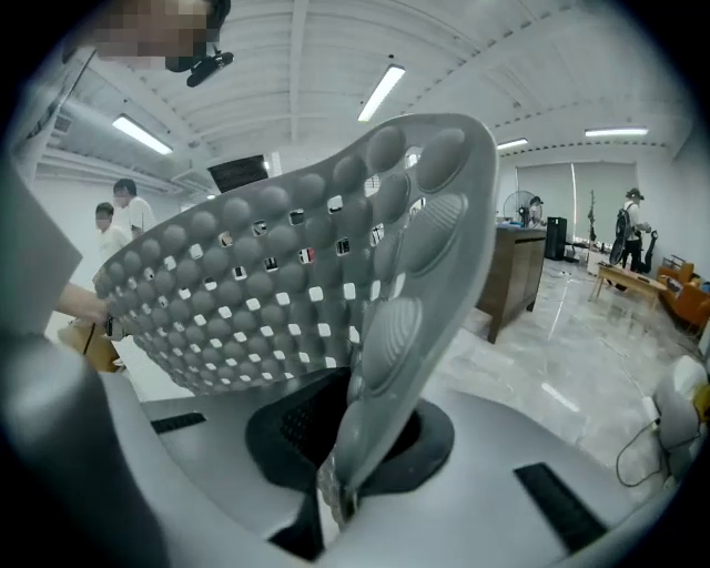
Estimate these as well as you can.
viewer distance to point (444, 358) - 35.2 in
